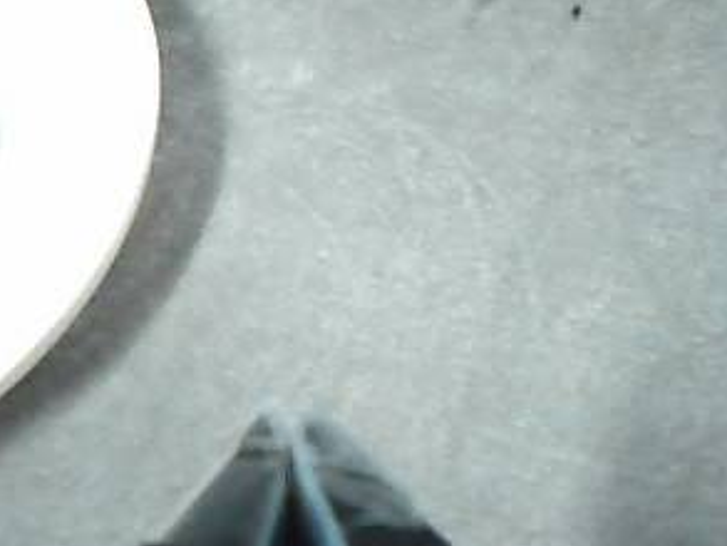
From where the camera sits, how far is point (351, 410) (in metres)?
0.25

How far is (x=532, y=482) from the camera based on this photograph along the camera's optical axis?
0.24 m

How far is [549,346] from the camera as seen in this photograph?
0.830 ft

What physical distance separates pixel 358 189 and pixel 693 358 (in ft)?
0.29

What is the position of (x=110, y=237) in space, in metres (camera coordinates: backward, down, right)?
(-0.256, -0.008, -0.059)

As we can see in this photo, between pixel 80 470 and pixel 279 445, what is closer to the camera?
pixel 279 445

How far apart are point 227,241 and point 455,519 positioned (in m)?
0.09

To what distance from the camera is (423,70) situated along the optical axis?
29.6cm

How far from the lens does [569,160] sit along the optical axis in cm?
27.6

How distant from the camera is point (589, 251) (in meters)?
0.26

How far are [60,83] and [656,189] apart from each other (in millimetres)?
161

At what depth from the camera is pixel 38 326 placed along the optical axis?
0.24 m

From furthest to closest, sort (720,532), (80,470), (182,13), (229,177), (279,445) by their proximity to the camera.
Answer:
(182,13)
(229,177)
(80,470)
(720,532)
(279,445)

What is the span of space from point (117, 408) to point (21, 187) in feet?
0.23

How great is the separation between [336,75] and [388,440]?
0.344 ft

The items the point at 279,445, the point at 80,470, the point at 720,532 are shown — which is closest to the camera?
the point at 279,445

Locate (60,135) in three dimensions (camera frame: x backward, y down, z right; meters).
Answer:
(-0.295, -0.037, -0.081)

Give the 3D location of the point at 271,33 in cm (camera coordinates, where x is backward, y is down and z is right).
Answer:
(-31.1, -6.8, -2.6)

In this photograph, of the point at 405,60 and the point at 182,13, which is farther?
the point at 182,13

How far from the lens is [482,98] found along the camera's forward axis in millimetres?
289

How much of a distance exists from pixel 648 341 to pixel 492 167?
58mm

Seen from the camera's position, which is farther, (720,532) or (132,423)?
(132,423)

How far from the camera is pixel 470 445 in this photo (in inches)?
9.62
